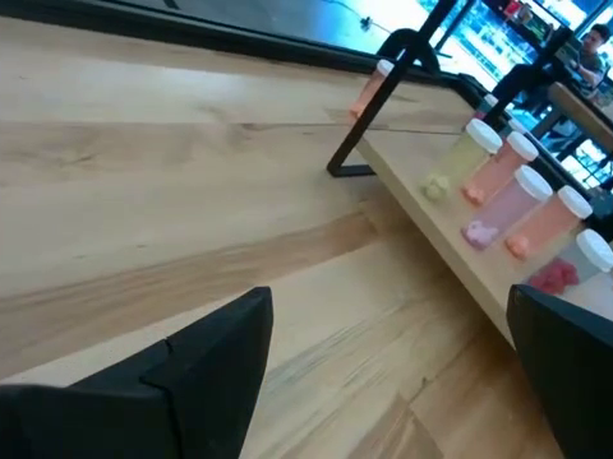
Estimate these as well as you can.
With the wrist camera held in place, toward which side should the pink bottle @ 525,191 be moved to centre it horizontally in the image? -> left
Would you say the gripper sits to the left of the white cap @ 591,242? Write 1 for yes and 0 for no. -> 1
